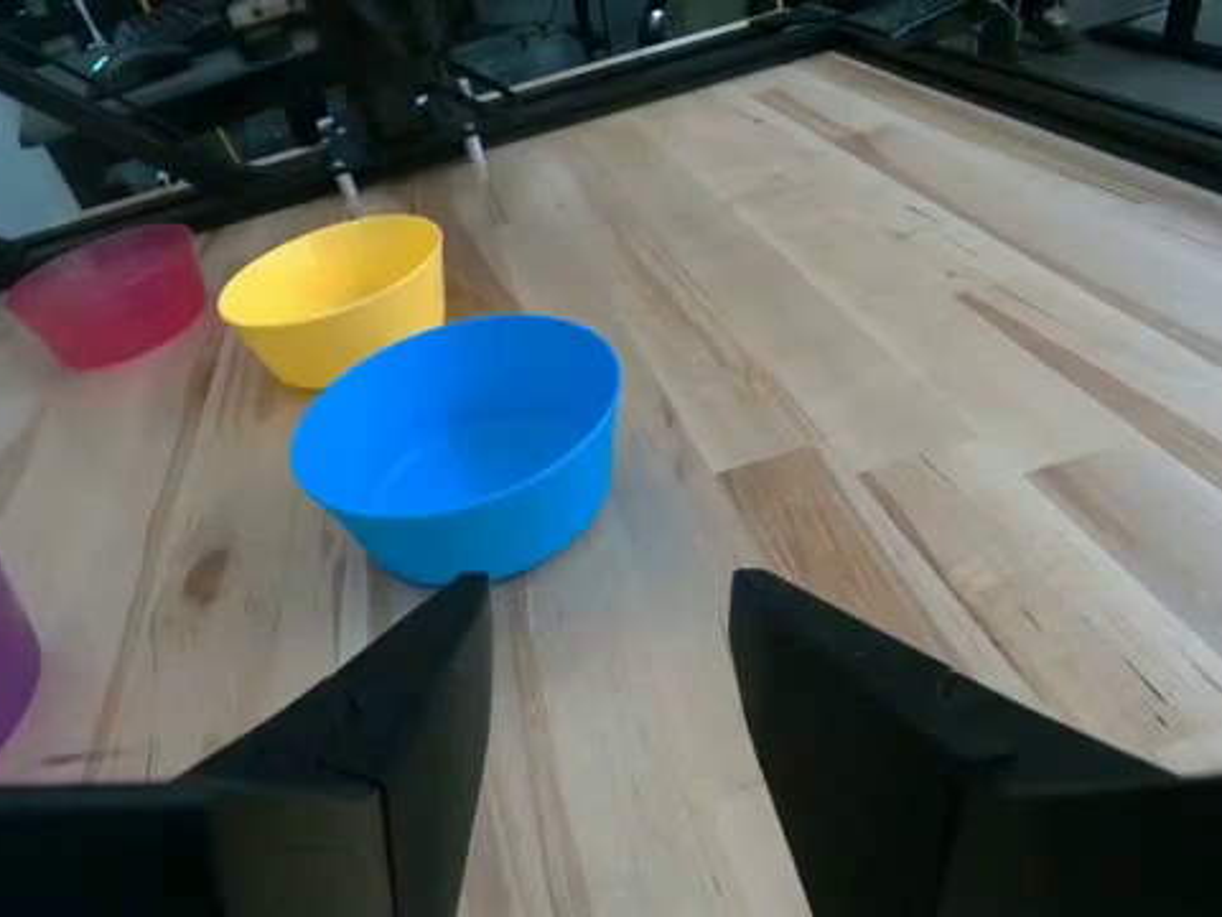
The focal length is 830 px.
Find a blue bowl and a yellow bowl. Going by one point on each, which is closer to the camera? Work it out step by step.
Blue bowl: pixel (454, 444), depth ≈ 35.0 cm
Yellow bowl: pixel (357, 263), depth ≈ 45.2 cm
Depths: 35.0 < 45.2
Answer: blue bowl
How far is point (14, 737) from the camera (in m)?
0.277
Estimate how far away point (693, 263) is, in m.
0.439
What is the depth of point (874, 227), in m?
0.428
